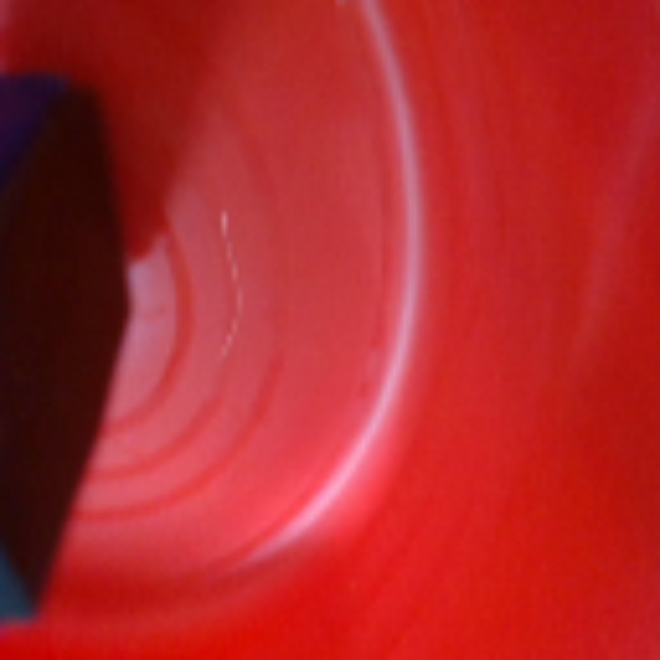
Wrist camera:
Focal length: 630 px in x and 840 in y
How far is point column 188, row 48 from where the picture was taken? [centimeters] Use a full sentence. From where the picture was taken, point column 188, row 48 is about 7.7 centimeters away.
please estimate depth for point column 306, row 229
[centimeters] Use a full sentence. From where the picture was taken, point column 306, row 229 is about 8.5 centimeters away.
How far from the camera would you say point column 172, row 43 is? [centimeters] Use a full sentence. From the viewpoint of this photo, point column 172, row 43 is 7.7 centimeters away.
